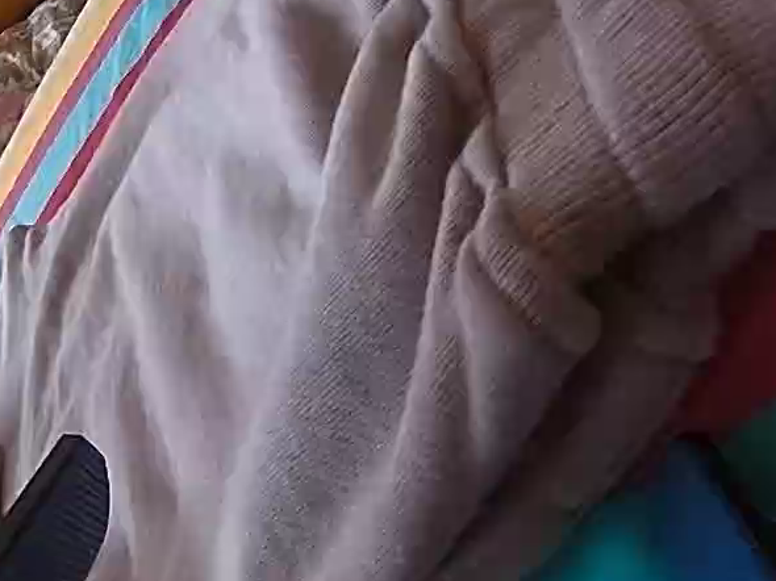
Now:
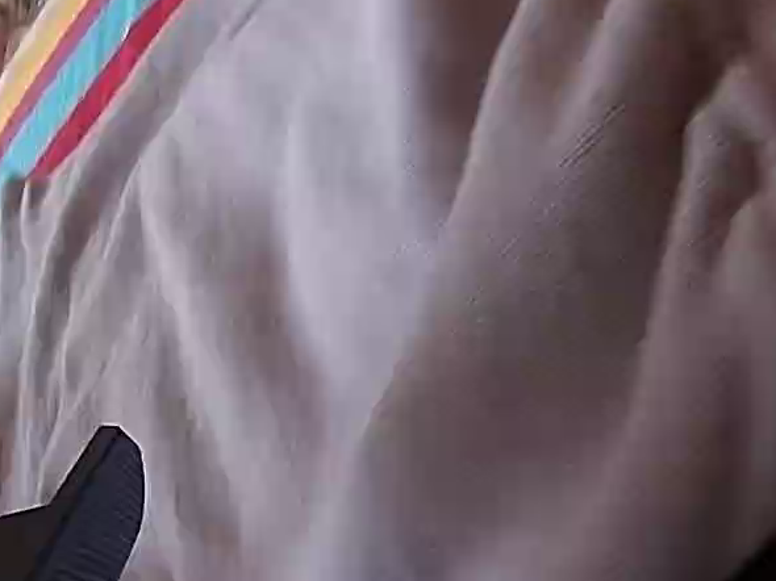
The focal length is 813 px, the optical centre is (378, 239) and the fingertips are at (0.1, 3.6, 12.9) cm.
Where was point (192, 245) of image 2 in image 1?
[145, 272]
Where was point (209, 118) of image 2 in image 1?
[156, 168]
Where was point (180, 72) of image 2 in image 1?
[139, 130]
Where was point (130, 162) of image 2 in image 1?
[103, 208]
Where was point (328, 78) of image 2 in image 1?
[234, 130]
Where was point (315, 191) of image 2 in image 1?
[226, 223]
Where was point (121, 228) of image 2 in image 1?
[97, 264]
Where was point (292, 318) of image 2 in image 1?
[211, 326]
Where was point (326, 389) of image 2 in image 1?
[235, 378]
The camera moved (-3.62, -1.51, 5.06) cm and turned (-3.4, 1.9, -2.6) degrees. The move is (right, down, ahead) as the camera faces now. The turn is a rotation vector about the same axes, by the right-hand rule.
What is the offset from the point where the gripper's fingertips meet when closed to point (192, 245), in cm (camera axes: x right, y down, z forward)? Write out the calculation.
Same point in image 1: (145, 272)
Lens distortion: too large to triangulate
Estimated depth: about 19.8 cm
Right of the camera = (x - centre x) * depth / focal length = (192 - 378) * 19.8 / 813 = -4.5 cm
Down from the camera = (y - centre y) * depth / focal length = (245 - 239) * 19.8 / 813 = 0.1 cm
From the fingertips = (right, down, depth) - fingertips = (-4.5, 0.1, 19.8) - (0.1, 3.6, 12.9) = (-4.6, -3.5, 6.9) cm
If I closed now, would that point be between the fingertips? no
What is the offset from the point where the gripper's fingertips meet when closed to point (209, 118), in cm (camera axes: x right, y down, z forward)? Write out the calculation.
Same point in image 1: (156, 168)
Lens distortion: small
Corrected for the turn = (156, 168) rotated by (3.4, -1.9, 2.6) degrees = (130, 107)
Disparity in x = 130 - 209 = -79 px
Pixels from centre = 130 - 378 = -248 px
Depth = (focal length * move right - pixels from centre * move ahead) / disparity = (813 * (-3.62) - (-248) * 5.06) / (-79) = (-2943.06 - (-1254.88)) / (-79) = -1688.18 / (-79) = 21.4 cm
Right of the camera = (x - centre x) * depth / focal length = (209 - 378) * 21.4 / 813 = -4.4 cm
Down from the camera = (y - centre y) * depth / focal length = (118 - 239) * 21.4 / 813 = -3.2 cm
From the fingertips = (right, down, depth) - fingertips = (-4.4, -3.2, 21.4) - (0.1, 3.6, 12.9) = (-4.5, -6.8, 8.5) cm
If I closed now, would that point be between the fingertips? no
